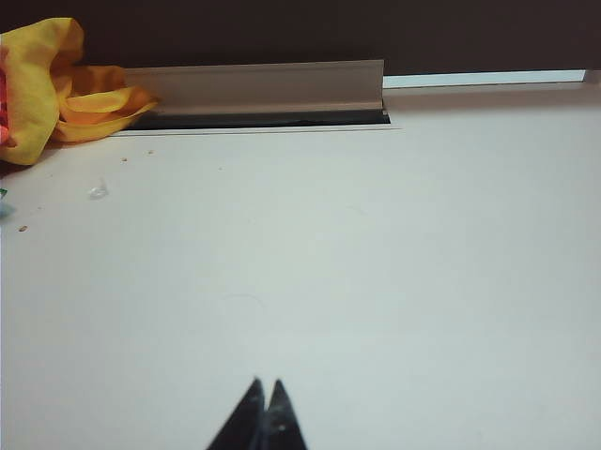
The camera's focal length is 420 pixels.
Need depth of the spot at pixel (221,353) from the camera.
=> 25.6 cm
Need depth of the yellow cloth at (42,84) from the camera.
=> 49.4 cm
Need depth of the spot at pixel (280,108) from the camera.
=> 60.3 cm
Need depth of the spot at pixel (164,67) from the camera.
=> 59.4 cm
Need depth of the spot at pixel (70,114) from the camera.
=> 52.5 cm
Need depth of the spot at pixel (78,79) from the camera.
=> 58.2 cm
